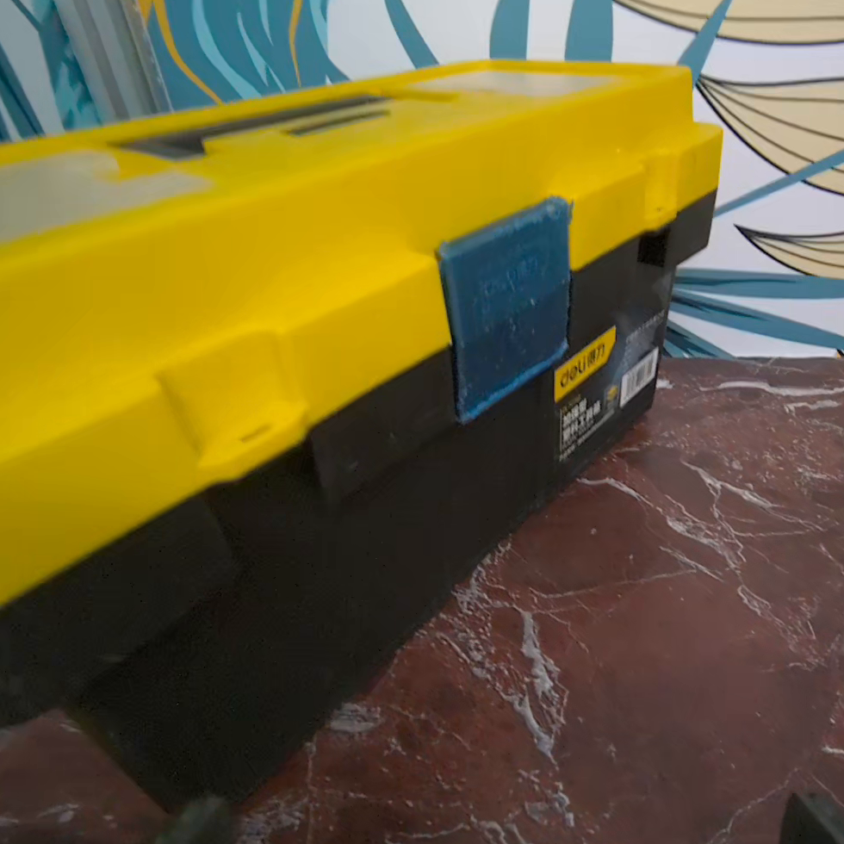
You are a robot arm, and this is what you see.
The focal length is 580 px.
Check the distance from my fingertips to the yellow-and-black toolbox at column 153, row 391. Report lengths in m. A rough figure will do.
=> ~0.10 m.
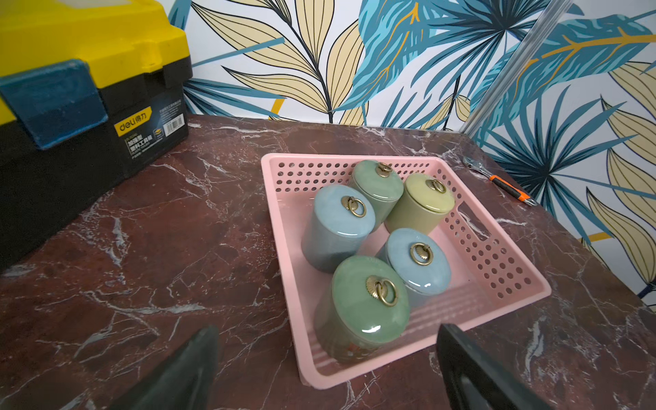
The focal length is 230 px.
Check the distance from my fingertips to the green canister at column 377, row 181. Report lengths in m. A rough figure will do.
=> ~0.26 m.
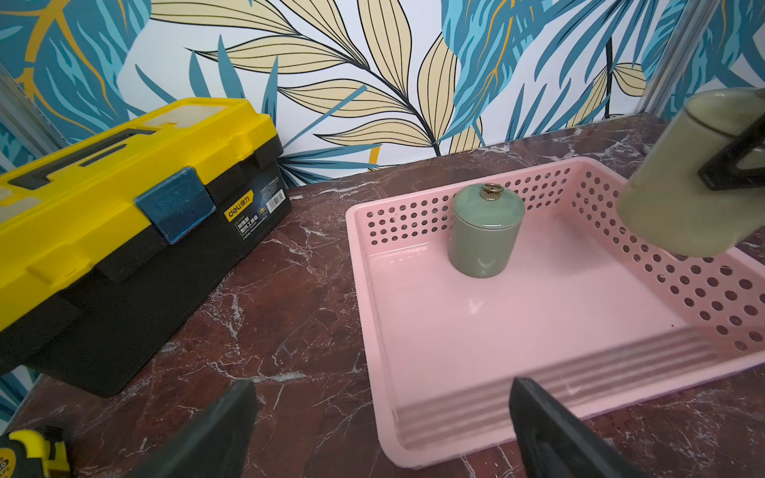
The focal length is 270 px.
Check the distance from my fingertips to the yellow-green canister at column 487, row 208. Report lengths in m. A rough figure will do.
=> ~0.25 m.
